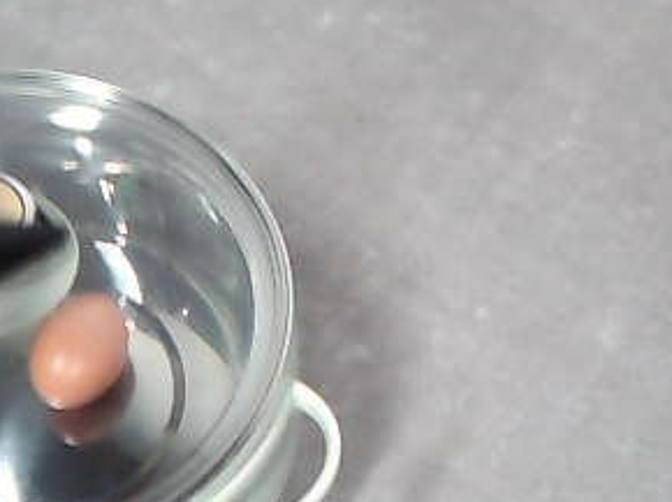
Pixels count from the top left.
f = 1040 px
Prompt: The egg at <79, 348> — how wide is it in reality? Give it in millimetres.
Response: ~43mm

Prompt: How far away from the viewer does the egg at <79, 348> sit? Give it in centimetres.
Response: ~48.1cm

